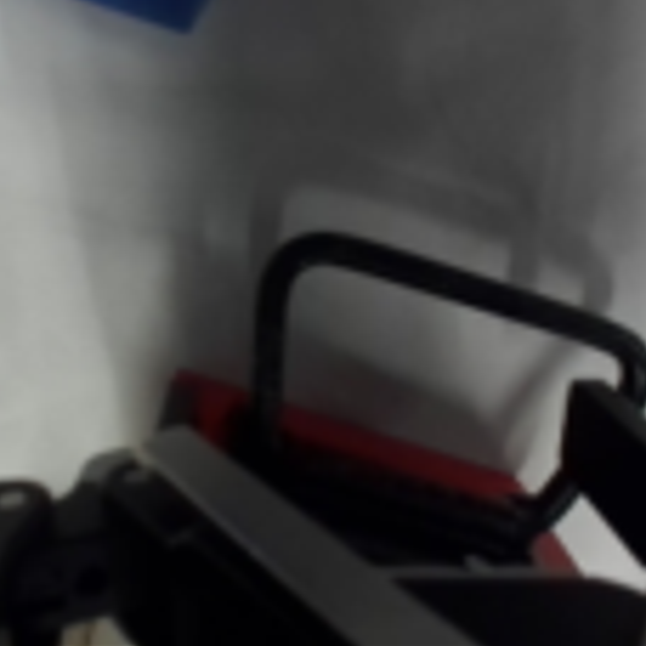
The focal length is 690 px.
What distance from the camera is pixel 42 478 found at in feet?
0.72

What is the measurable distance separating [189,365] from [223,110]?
0.250 ft

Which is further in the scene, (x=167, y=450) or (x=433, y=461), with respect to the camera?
(x=433, y=461)

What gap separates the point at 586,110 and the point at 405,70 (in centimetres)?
4.8

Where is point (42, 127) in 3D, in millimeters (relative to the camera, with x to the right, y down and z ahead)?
(-73, -51, 170)

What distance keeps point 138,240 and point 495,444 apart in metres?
0.13

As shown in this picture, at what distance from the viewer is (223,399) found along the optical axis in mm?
186

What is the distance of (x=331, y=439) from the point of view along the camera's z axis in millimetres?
202

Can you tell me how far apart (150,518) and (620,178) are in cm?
15.4

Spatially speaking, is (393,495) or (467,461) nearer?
(393,495)

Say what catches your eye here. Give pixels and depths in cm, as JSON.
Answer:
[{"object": "black loop handle", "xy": [450, 342], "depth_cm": 20.8}]

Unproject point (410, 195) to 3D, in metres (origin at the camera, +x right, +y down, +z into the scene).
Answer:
(0.023, -0.035, 0.187)

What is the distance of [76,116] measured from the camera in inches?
6.67

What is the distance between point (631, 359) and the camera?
0.19 m

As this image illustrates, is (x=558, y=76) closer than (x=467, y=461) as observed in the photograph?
Yes

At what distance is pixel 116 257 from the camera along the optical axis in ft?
0.61

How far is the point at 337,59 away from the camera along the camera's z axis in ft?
0.56

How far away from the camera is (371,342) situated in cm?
20.6
